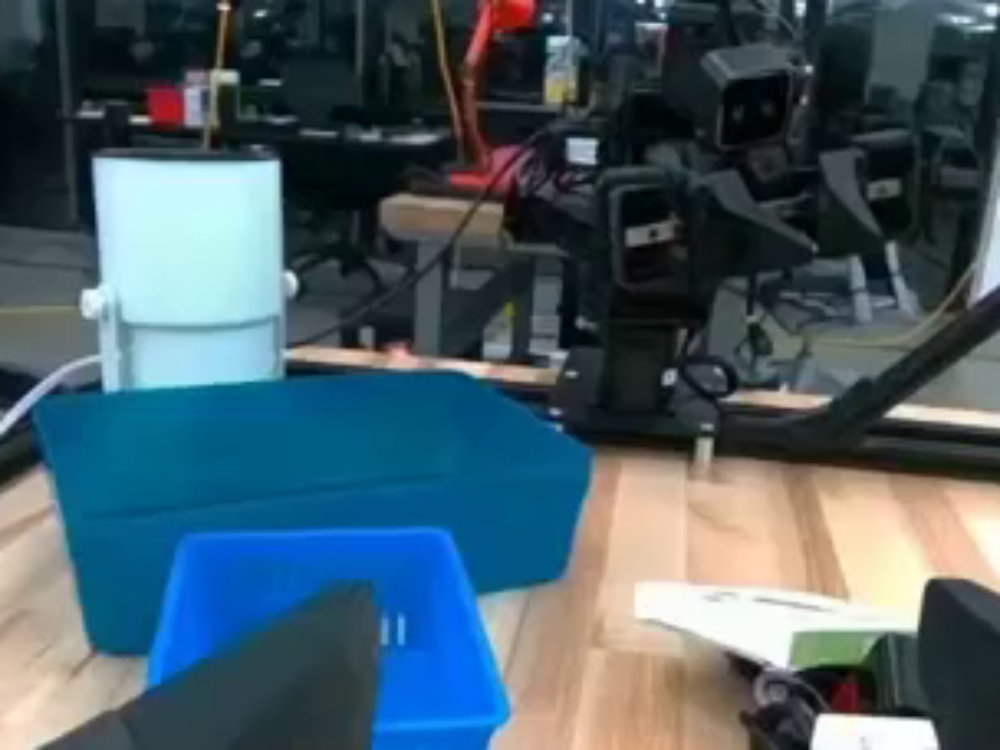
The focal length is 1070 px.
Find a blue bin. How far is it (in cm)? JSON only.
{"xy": [376, 449], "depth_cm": 67.1}
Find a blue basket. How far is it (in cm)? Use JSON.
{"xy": [245, 577], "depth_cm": 45.2}
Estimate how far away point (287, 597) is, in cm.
46.0
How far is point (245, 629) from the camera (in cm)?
45.8
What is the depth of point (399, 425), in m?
0.675
